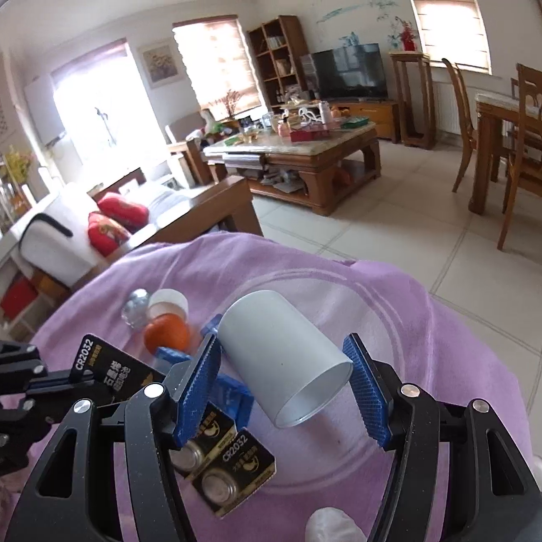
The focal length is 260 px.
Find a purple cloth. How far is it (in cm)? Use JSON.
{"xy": [329, 463], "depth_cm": 10.7}
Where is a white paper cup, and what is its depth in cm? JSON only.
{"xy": [294, 371], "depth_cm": 8.3}
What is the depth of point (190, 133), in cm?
288.1
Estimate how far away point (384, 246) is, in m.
1.311
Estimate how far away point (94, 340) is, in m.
0.107
